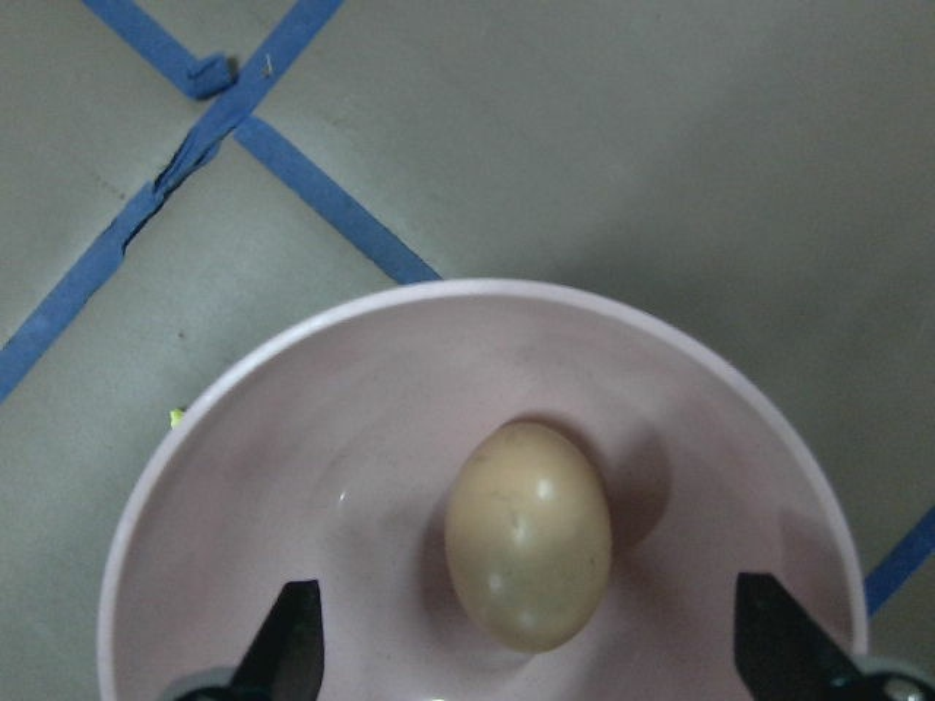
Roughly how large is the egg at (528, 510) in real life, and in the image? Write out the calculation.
Physical span: about 5.6 cm
Edges: (528, 421), (528, 652)
Span in pixels = 652 - 421 = 231 px
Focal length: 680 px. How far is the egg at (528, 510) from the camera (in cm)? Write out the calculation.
Depth = focal length * physical span / span in pixels = 680 * 5.6 / 231 = 16.5 cm
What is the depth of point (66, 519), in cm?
19.9
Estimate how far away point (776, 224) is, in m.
0.19
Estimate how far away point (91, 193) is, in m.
0.19
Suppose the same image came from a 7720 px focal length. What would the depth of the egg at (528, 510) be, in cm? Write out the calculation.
Depth = focal length * physical span / span in pixels = 7720 * 5.6 / 231 = 187.2 cm
